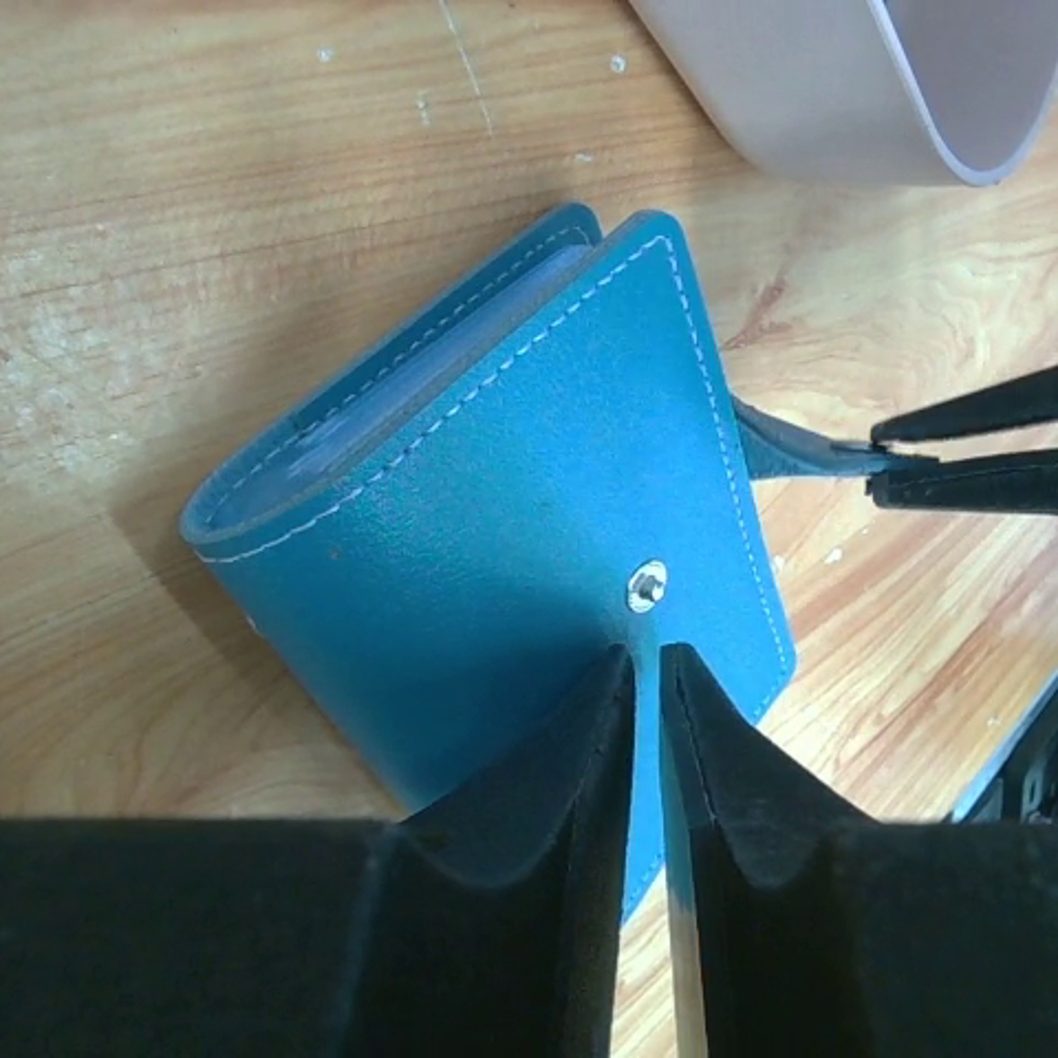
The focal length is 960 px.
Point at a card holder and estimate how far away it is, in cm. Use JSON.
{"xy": [488, 519], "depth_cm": 11.7}
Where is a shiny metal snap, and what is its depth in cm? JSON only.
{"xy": [644, 583], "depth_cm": 14.2}
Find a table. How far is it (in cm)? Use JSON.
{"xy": [25, 265], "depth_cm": 9.4}
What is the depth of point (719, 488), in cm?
15.0
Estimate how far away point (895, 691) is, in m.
0.286
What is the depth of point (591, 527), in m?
0.131
